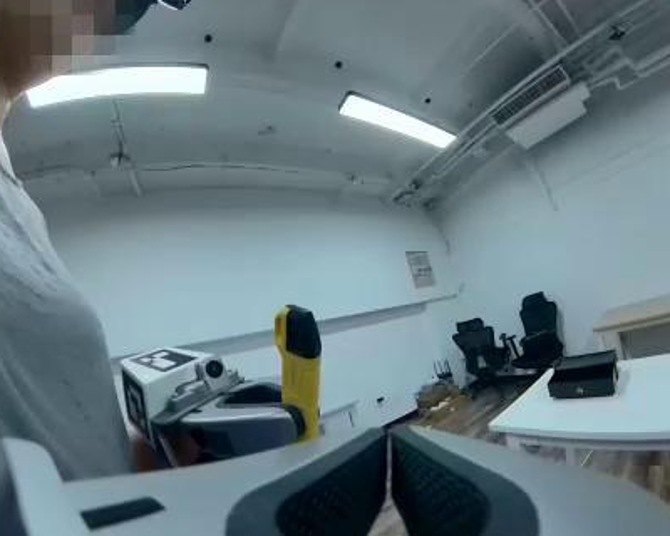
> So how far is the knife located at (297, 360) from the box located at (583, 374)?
Best guess: 1.01 meters.
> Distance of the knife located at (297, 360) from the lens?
0.15 meters from the camera.
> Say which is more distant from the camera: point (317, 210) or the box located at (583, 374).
Point (317, 210) is deeper.
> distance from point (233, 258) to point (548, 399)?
Around 2.60 meters, point to point.
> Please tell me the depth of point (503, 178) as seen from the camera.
The camera is 2.71 meters from point (503, 178).
